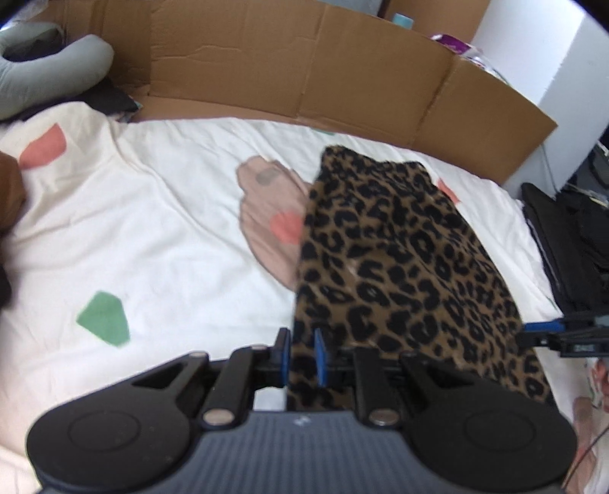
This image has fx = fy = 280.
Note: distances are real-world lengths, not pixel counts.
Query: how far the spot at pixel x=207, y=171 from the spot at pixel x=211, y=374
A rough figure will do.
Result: 26 centimeters
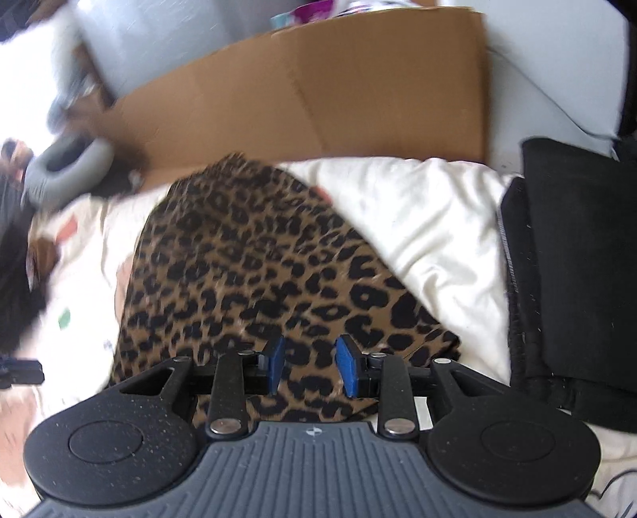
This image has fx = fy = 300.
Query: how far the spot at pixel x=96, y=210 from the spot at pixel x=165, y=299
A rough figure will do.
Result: 43 centimeters
